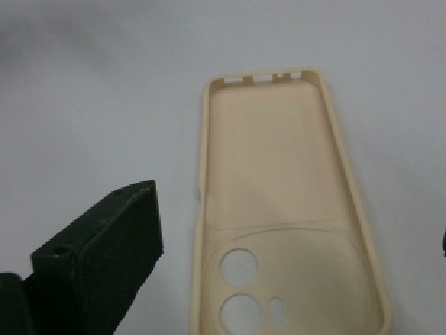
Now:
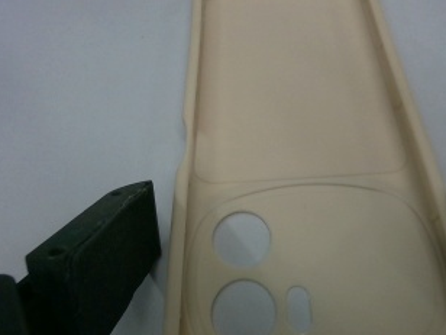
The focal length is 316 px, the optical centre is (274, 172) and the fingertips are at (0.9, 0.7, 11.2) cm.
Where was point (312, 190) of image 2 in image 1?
[285, 234]
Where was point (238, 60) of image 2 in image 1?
[233, 142]
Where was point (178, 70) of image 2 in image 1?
[191, 149]
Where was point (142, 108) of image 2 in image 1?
[167, 178]
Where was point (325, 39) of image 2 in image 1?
[294, 126]
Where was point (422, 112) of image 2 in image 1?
[360, 178]
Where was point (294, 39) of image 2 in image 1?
[273, 126]
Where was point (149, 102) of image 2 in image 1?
[172, 173]
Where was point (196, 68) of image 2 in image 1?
[204, 148]
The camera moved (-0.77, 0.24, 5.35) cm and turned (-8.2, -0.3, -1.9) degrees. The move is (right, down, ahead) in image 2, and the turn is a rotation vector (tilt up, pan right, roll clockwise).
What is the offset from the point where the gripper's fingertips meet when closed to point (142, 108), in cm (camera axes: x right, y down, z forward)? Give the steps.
In image 1: (167, 178)
Lens distortion: small
Without the rotation = (167, 178) rotated by (8.2, 0.3, 1.9) degrees = (169, 129)
Shift in x = 169 - 142 = 27 px
Pixels from centre = 169 - 274 = -105 px
Depth = (focal length * move right - pixels from centre * move ahead) / shift = (316 * (-0.77) - (-105) * 5.35) / 27 = (-243.32 - (-561.75)) / 27 = 318.43 / 27 = 11.8 cm
Right of the camera = (x - centre x) * depth / focal length = (142 - 274) * 11.8 / 316 = -4.9 cm
Down from the camera = (y - centre y) * depth / focal length = (108 - 172) * 11.8 / 316 = -2.4 cm
Offset = (right, down, depth) - fingertips = (-4.9, -2.4, 11.8) - (0.9, 0.7, 11.2) = (-5.8, -3.1, 0.6) cm
Between the fingers? no
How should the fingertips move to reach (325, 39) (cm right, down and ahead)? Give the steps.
In image 1: (294, 126)
Lens distortion: small
Without the rotation = (294, 126) rotated by (8.2, 0.3, 1.9) degrees = (299, 79)
Shift in y = 79 - 39 = 40 px
Pixels from centre = 79 - 172 = -93 px
Depth = (focal length * move down - pixels from centre * move ahead) / shift = (316 * 0.24 - (-93) * 5.35) / 40 = (75.84 - (-497.55)) / 40 = 573.39 / 40 = 14.3 cm
Right of the camera = (x - centre x) * depth / focal length = (325 - 274) * 14.3 / 316 = 2.3 cm
Down from the camera = (y - centre y) * depth / focal length = (39 - 172) * 14.3 / 316 = -6.0 cm
Offset = (right, down, depth) - fingertips = (2.3, -6.0, 14.3) - (0.9, 0.7, 11.2) = (1.4, -6.7, 3.1) cm
Between the fingers? no
